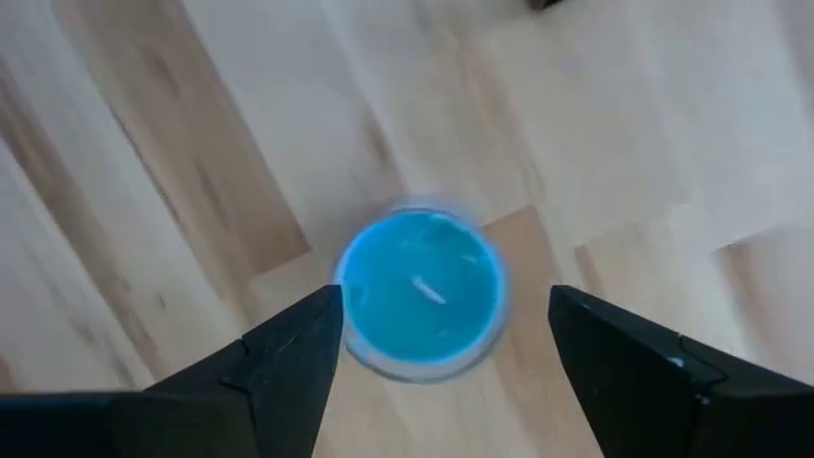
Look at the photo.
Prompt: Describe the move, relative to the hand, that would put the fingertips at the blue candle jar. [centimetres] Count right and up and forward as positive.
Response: [-0.9, +0.0, +1.4]

